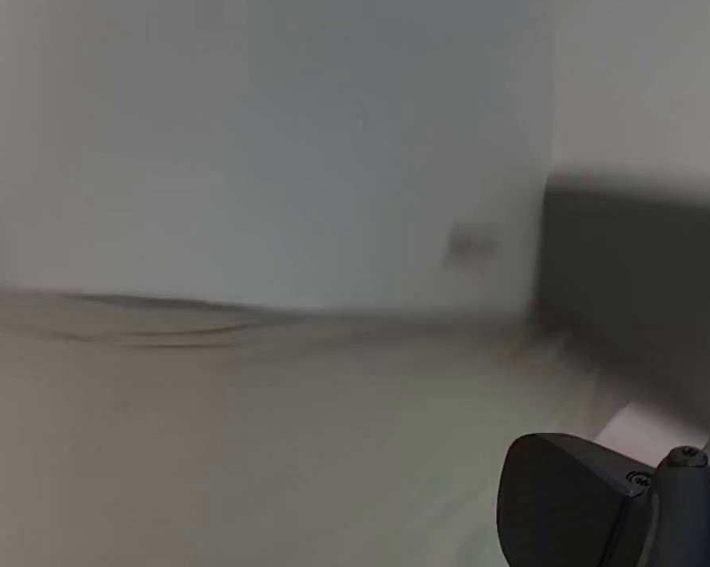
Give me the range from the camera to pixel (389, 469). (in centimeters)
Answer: Estimated at 69 centimeters.
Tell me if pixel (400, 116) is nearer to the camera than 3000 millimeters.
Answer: Yes
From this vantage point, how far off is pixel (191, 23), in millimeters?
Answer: It's about 1181 millimeters away.
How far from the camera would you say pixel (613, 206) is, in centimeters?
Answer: Maybe 116 centimeters.
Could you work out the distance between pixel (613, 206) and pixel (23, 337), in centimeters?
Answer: Looks like 183 centimeters.
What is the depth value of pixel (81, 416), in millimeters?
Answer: 810 millimeters from the camera.
